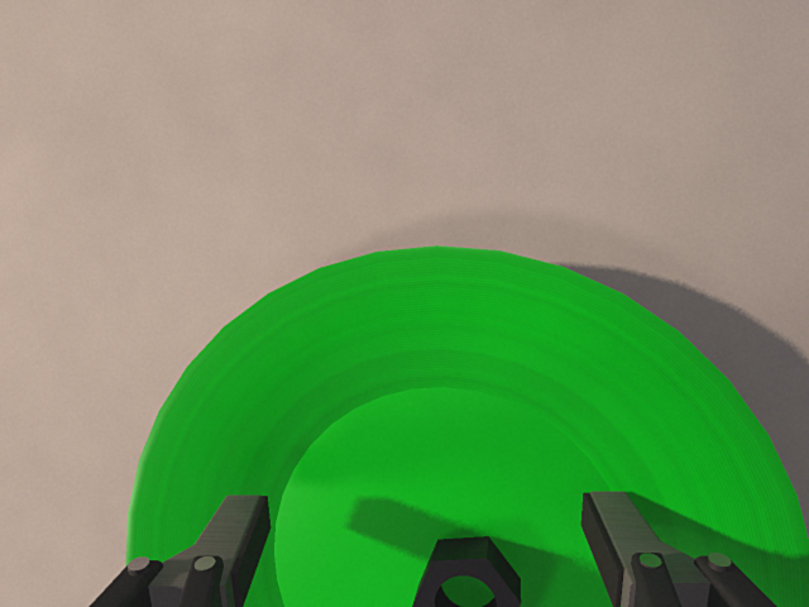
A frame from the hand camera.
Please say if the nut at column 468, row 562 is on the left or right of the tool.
Right for the nut at column 468, row 562.
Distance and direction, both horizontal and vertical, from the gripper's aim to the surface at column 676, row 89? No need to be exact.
That's 3 inches right and 4 inches up.
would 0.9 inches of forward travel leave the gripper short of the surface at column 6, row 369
Yep
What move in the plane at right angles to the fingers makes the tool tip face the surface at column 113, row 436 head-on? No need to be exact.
Roughly 4 inches left and 0 inches up.
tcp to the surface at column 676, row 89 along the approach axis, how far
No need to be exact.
1 inch more.
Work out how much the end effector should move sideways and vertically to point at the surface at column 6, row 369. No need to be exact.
5 inches left and 1 inch up.
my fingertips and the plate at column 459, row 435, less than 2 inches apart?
Yep
